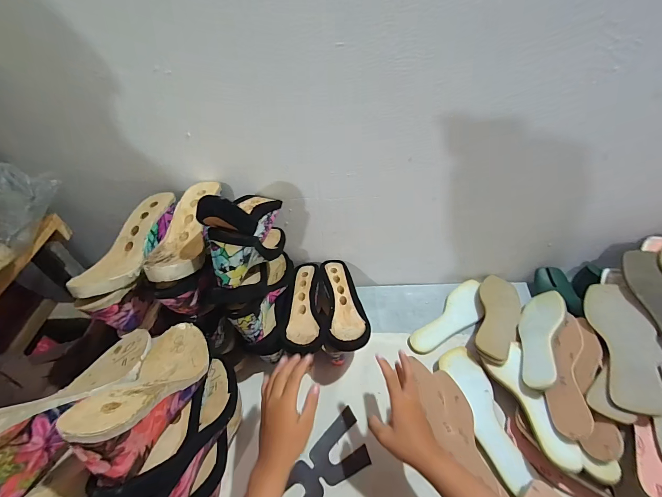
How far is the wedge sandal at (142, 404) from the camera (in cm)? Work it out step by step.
Edge pixels: (75, 455), (207, 345)
True span ≈ 20.6 cm
Span in the image = √((207 - 75)² + (455 - 345)²) = 172 px
Focal length ≈ 310 px
Distance from the camera = focal length · true span / span in the image = 310 · 20.6 / 172 = 37.1 cm
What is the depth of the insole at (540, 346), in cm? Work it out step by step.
Edge pixels: (547, 291), (531, 388)
True span ≈ 19.2 cm
Span in the image = √((547 - 531)² + (388 - 291)²) = 98 px
Distance from the camera = focal length · true span / span in the image = 310 · 19.2 / 98 = 60.7 cm
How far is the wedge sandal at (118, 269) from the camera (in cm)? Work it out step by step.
Edge pixels: (175, 197), (75, 306)
True span ≈ 24.6 cm
Span in the image = √((175 - 75)² + (306 - 197)²) = 148 px
Distance from the camera = focal length · true span / span in the image = 310 · 24.6 / 148 = 51.5 cm
